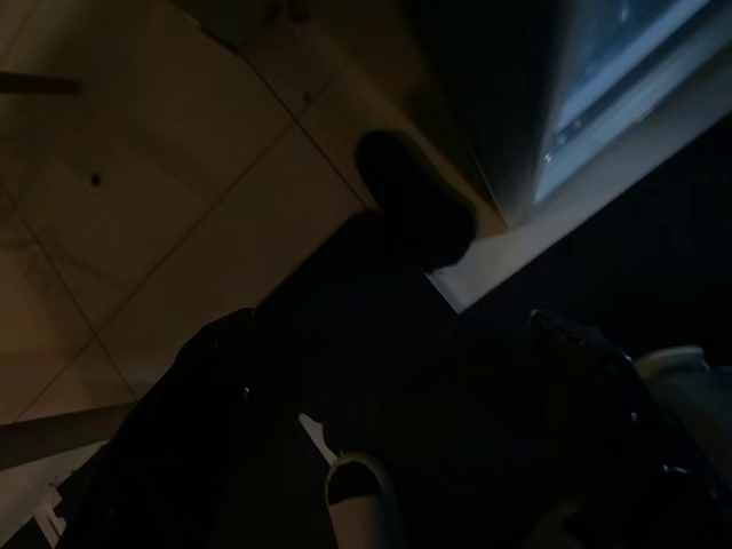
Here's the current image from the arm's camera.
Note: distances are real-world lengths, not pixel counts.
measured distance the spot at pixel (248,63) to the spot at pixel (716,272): 0.687 m
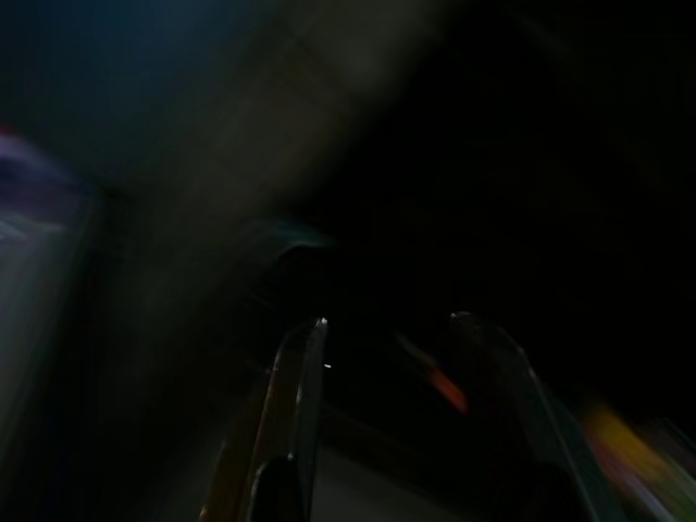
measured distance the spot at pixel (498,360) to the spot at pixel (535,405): 0.012 m
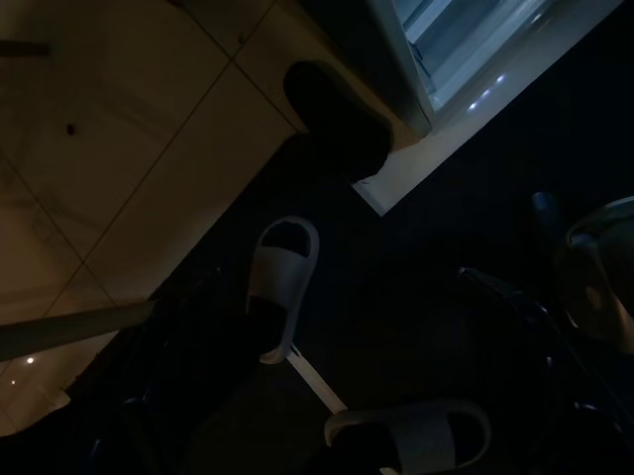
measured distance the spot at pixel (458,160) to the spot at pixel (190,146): 0.448 m
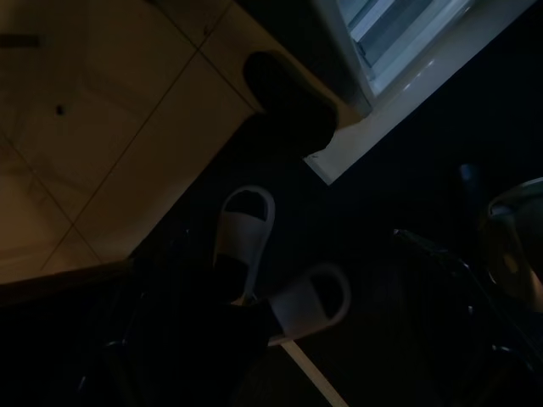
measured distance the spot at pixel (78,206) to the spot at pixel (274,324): 0.551 m
